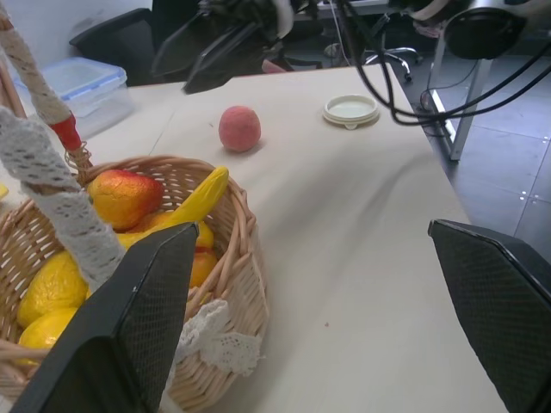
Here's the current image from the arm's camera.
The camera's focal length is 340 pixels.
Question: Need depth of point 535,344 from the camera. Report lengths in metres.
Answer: 0.062 metres.

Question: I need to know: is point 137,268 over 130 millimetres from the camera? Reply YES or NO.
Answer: NO.

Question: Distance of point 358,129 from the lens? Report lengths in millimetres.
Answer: 527 millimetres.

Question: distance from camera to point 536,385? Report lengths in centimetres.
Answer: 6.1 centimetres.

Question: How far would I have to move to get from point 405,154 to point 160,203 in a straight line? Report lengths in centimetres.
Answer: 32.4 centimetres.

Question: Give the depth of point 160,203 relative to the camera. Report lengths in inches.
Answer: 13.8 inches.

